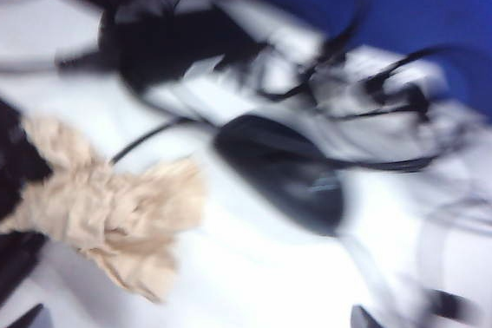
Q1. left or right to line up w/ the ball located at 112,212? Return JSON.
A1. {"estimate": "left"}

Q2. how much further does the gripper need to advance to be level with the ball located at 112,212
I need it in cm. No need to be exact. Return JSON.
A2. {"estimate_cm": 10}

